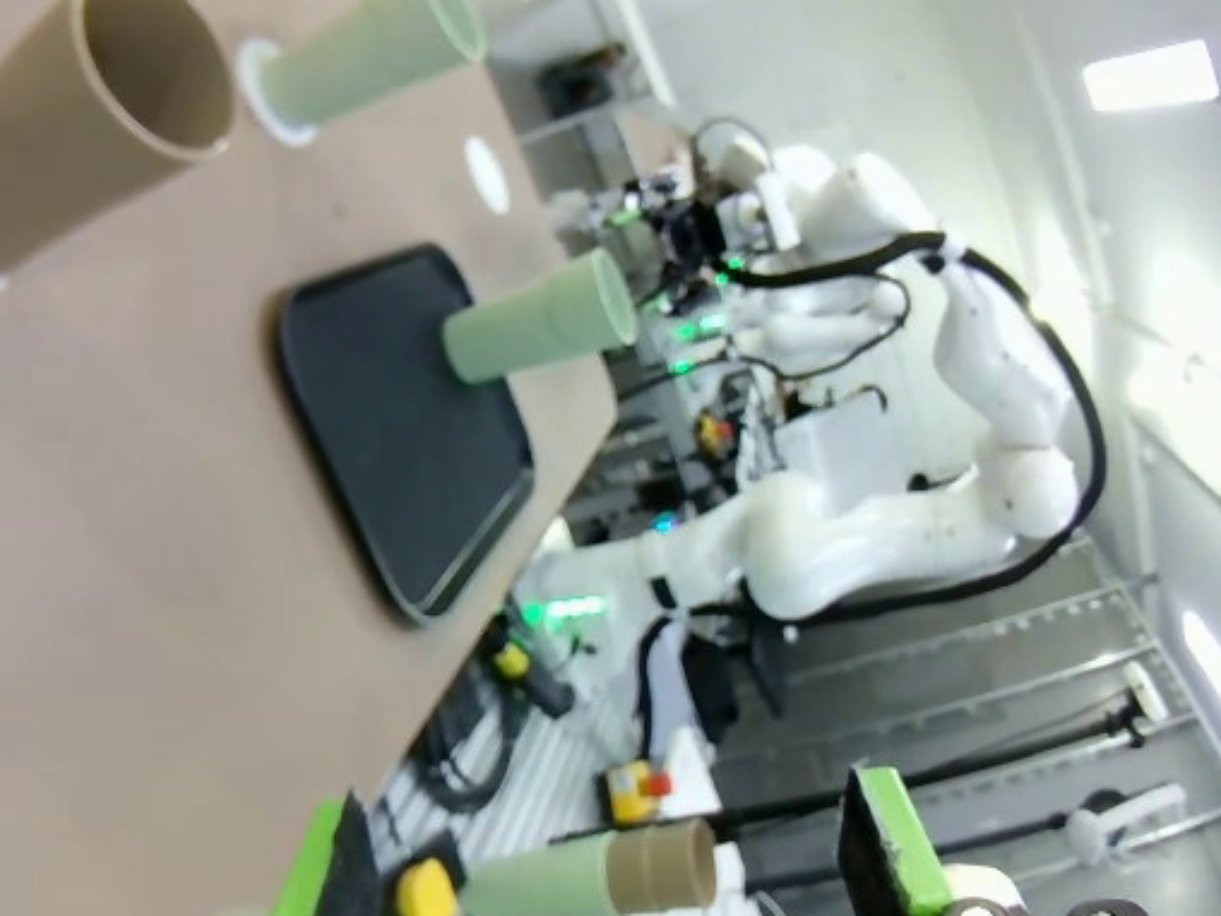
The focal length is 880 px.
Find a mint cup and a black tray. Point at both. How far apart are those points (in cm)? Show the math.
Mint cup: at (573, 313), depth: about 73.8 cm
Black tray: at (424, 455), depth: about 70.4 cm
Gap in the image plane: about 17.3 cm
Depth gap = 73.8 - 70.4 = 3.4 cm
Distance = sqrt(gap in the image plane^2 + depth gap^2) = sqrt(17.3^2 + 3.4^2) = 17.6 cm
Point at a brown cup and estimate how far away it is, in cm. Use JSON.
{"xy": [56, 155], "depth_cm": 25.3}
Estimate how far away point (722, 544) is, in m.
1.12
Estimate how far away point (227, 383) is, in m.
0.51
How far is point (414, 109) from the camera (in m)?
0.88
